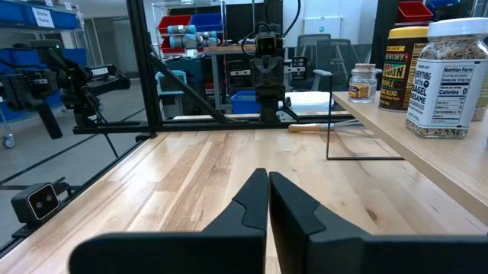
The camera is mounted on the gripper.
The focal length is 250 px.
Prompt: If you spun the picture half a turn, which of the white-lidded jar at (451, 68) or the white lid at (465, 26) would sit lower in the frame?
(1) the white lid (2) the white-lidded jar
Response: (1) the white lid

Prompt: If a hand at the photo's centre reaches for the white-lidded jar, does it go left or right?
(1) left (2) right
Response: (2) right

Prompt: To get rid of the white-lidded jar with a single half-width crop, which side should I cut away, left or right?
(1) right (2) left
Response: (1) right

